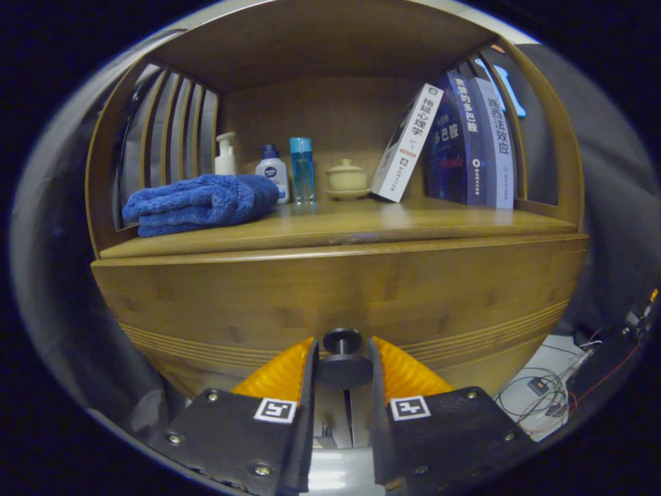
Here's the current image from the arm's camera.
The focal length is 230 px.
Does the gap between the lens and the lidded cup at pixel <346, 179> exceed 210 millimeters?
yep
how far away is the folded blue towel at pixel <200, 203> from the spot at <222, 313>
Use a full sentence.
The segment joining the spot at <222, 313> and the folded blue towel at pixel <200, 203> has a length of 127 millimeters.
Tell me which of the folded blue towel at pixel <200, 203> and the spot at <454, 317> sits nearer to the lens. Use a full sentence.
Between the spot at <454, 317> and the folded blue towel at pixel <200, 203>, the nearer to the camera turns out to be the spot at <454, 317>.
What's the depth to the spot at <222, 313>? Tell me briefly.
The spot at <222, 313> sits 151 millimeters from the camera.
Quick sanity check: the spot at <237, 360> more than 300 millimeters out from the camera?
nope
How far into the scene is the spot at <391, 333>, counting from the camera? Tell me briefly.
The spot at <391, 333> sits 154 millimeters from the camera.
